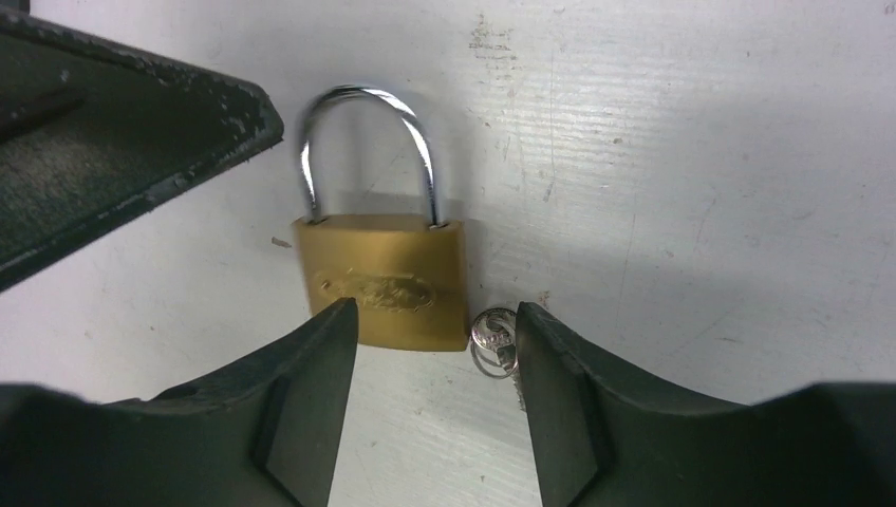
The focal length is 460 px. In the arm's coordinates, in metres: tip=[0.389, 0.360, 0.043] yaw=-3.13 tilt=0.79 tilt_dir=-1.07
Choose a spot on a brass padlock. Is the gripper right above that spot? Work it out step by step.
Brass padlock: pixel (384, 259)
Spot straight below the gripper: (456, 295)
Offset right in the image ≈ -0.024 m
Offset up in the image ≈ 0.012 m
Image right, in the arm's axes = (cos(yaw), sin(yaw)) = (cos(-3.13), sin(-3.13)) = (-1.000, -0.012)
Image up, in the arm's axes = (-sin(yaw), cos(yaw)) = (0.012, -1.000)
Move = offset right * image right + offset up * image up = -0.024 * (-1.000, -0.012) + 0.012 * (0.012, -1.000) = (0.024, -0.012) m
Goal = tip + move = (0.389, 0.360) + (0.024, -0.012) = (0.413, 0.348) m
Length of the move = sqrt(0.024^2 + (-0.012)^2) = 0.027 m
Lined up (within 0.02 m)? 0.027 >= 0.02, so no
